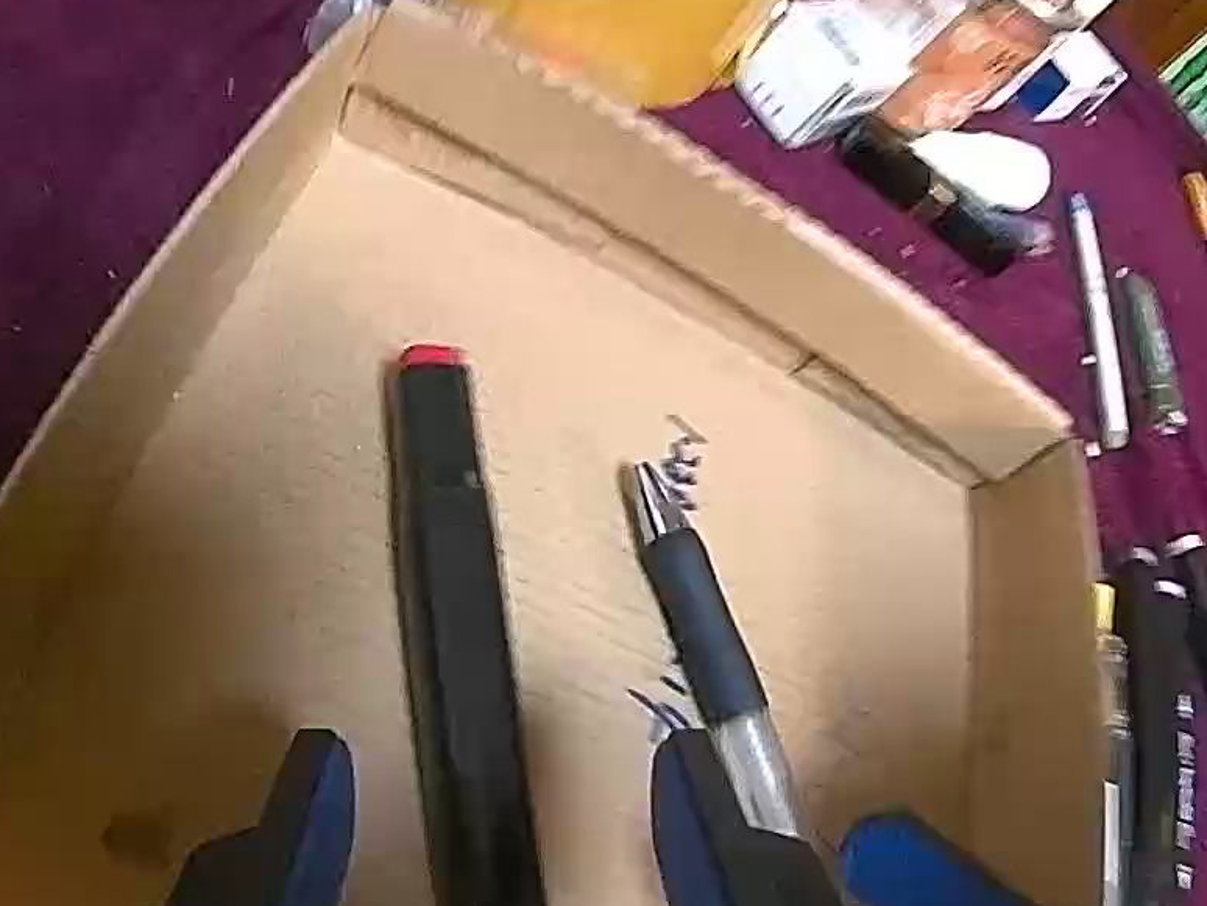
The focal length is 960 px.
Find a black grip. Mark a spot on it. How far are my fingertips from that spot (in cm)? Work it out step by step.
Where the fingertips would meet: pixel (503, 752), depth ≈ 13.1 cm
Black grip: pixel (679, 569), depth ≈ 18.3 cm
Forward = object depth - fingertip depth = 18.3 - 13.1 = 5.2 cm
Right of the fingertips ≈ 3.4 cm
Down from the fingertips ≈ -2.2 cm
Straight-line distance = √(forward² + right² + down²) = √(5.2² + 3.4² + (-2.2)²) = 6.6 cm
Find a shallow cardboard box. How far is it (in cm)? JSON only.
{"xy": [176, 590], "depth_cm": 15.0}
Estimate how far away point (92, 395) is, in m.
0.125
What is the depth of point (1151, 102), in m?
0.533
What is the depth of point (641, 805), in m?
0.167
